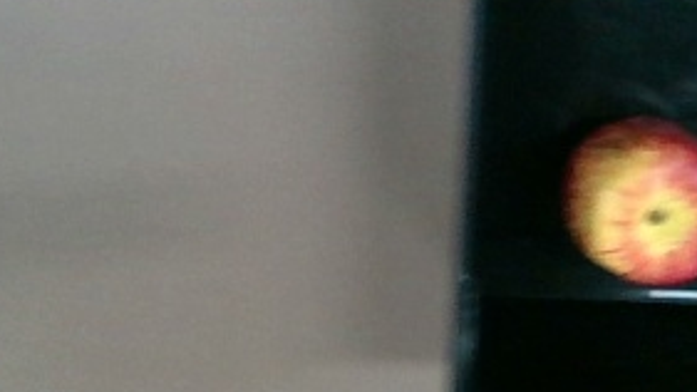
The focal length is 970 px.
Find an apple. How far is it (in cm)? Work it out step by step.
Location: (646, 194)
Edge pixels: (651, 117), (651, 284)
Span in pixels = 284 - 117 = 167 px
Real span ≈ 7.2 cm
Depth = focal length × real span / span in pixels = 970 × 7.2 / 167 = 41.8 cm
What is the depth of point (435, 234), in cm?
48.4
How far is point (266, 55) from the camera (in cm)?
46.3
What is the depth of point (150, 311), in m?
0.49
